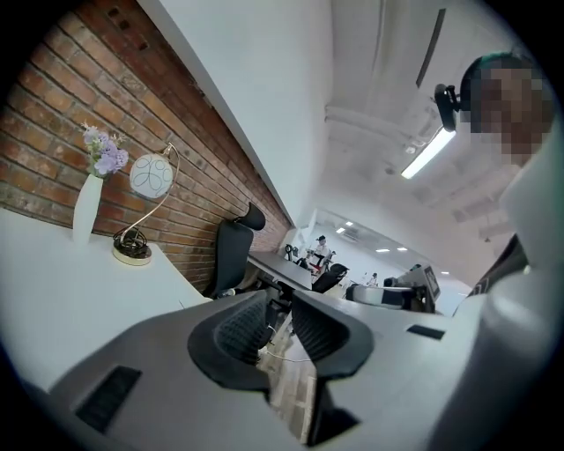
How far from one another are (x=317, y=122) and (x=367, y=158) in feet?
4.846

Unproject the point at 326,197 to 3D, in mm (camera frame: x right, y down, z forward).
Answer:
(1073, -668, 3090)

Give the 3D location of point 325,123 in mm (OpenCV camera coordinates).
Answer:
(655, -1534, 1667)

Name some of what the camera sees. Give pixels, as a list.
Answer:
- globe lamp [152,177]

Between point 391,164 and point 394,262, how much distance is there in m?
4.496

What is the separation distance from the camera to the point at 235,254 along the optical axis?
979 mm

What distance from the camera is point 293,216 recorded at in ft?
7.211

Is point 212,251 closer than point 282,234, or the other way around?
point 212,251

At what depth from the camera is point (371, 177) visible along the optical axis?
8.570ft

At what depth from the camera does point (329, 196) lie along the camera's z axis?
3.082 m

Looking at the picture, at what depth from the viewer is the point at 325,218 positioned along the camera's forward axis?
508.6 centimetres

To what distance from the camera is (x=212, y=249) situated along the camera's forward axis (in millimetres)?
947

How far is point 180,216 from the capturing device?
1.960ft

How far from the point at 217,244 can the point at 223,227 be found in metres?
0.111

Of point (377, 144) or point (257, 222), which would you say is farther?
point (377, 144)

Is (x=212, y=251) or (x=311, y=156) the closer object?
(x=212, y=251)

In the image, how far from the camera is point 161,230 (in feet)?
1.710

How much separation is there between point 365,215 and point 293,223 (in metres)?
1.787
